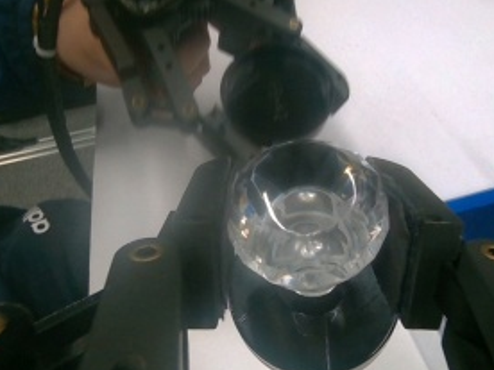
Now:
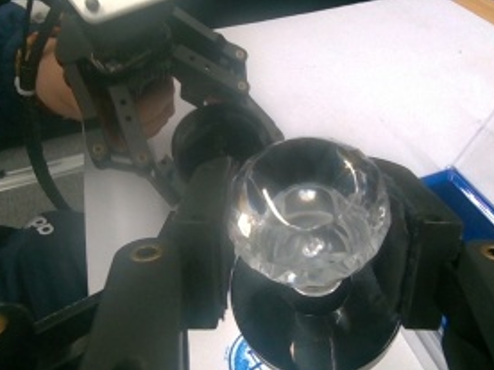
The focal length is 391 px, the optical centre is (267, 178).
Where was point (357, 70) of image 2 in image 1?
[407, 51]
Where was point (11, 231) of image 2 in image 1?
[18, 214]
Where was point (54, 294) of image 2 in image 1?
[54, 297]
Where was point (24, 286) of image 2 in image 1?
[22, 287]
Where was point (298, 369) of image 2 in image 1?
on the gripper
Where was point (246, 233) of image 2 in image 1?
moved
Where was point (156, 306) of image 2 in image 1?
on the gripper
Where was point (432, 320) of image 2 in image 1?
on the gripper
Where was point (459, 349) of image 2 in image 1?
on the gripper
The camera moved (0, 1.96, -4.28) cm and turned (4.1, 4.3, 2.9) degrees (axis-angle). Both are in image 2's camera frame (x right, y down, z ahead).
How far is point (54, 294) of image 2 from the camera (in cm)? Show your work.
Match in image 1: (54, 297)
Lens distortion: small
With the camera's turn undone = (54, 297) rotated by (-4.1, -4.3, -2.9) degrees = (15, 347)
Disparity in y = 347 - 294 = 53 px
Pixels from centre = 347 - 178 = 169 px
Depth = (focal length * move down - pixels from centre * move ahead) / disparity = (391 * 1.96 - 169 * (-4.28)) / 53 = (766.36 - (-723.32)) / 53 = 1489.68 / 53 = 28.1 cm
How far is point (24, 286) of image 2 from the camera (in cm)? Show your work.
Match in image 1: (22, 287)
Lens distortion: small
With the camera's turn undone = (22, 287) rotated by (-4.1, -4.3, -2.9) degrees = (-21, 339)
Disparity in y = 339 - 286 = 53 px
Pixels from centre = 339 - 178 = 161 px
Depth = (focal length * move down - pixels from centre * move ahead) / disparity = (391 * 1.96 - 161 * (-4.28)) / 53 = (766.36 - (-689.08)) / 53 = 1455.44 / 53 = 27.5 cm
